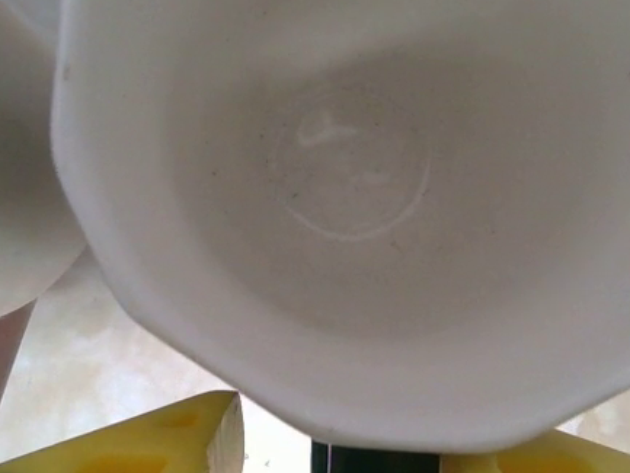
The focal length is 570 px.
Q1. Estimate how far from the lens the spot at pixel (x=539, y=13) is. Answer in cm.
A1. 8.7 centimetres

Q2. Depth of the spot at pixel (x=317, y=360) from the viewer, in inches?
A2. 2.8 inches

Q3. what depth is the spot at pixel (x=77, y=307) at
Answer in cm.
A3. 17.3 centimetres

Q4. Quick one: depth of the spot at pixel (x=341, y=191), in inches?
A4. 5.8 inches

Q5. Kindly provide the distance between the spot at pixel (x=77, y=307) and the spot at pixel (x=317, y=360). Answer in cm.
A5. 12.4 centimetres

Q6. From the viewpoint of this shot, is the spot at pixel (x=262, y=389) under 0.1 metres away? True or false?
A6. true

